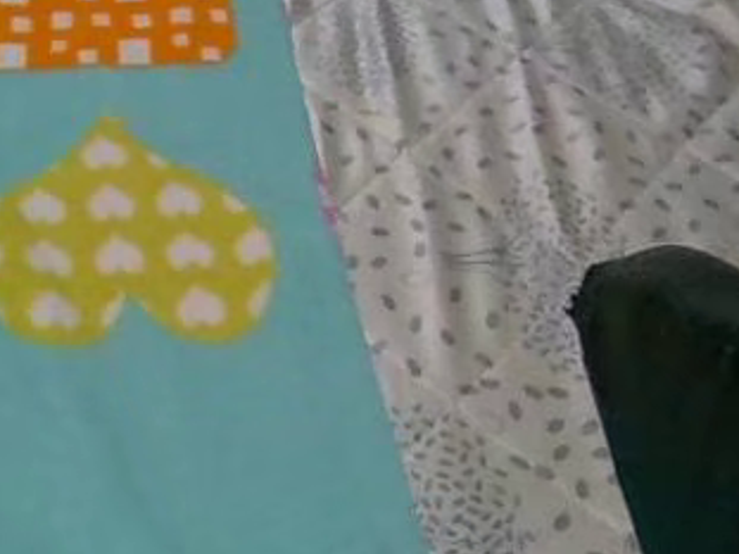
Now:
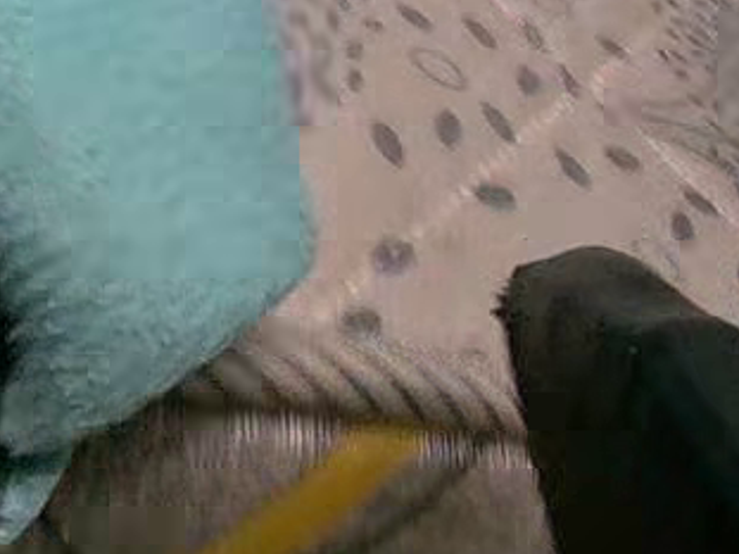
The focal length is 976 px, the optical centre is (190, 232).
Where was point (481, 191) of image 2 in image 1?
out of view
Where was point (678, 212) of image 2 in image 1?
out of view
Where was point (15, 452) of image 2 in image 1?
on the gripper
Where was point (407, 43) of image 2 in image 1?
out of view
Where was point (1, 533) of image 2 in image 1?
out of view
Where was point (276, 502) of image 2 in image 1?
out of view
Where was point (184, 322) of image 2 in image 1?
out of view
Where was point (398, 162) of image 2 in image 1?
out of view
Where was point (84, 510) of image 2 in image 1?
out of view
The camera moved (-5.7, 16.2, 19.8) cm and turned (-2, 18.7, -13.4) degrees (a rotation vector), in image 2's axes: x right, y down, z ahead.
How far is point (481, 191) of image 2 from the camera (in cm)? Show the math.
Same point in image 1: out of view, so can't triangulate
Estimated depth ≈ 16.0 cm
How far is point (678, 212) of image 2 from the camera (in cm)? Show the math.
Same point in image 1: out of view, so can't triangulate
Estimated depth ≈ 18.4 cm
